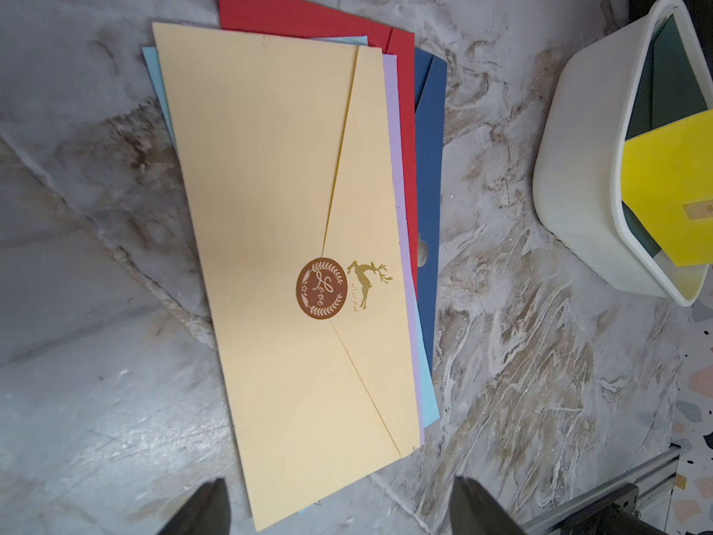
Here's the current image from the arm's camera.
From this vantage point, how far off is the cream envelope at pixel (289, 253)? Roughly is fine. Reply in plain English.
The picture puts the cream envelope at pixel (289, 253) at a depth of 7 inches.
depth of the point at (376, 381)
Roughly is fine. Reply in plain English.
The camera sees the point at (376, 381) at a depth of 9 inches.
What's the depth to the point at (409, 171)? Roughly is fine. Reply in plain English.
The point at (409, 171) is at a depth of 9 inches.
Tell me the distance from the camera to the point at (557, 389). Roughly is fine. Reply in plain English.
In camera coordinates, the point at (557, 389) has a depth of 14 inches.
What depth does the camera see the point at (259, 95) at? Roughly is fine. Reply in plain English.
The estimated depth of the point at (259, 95) from the camera is 7 inches.
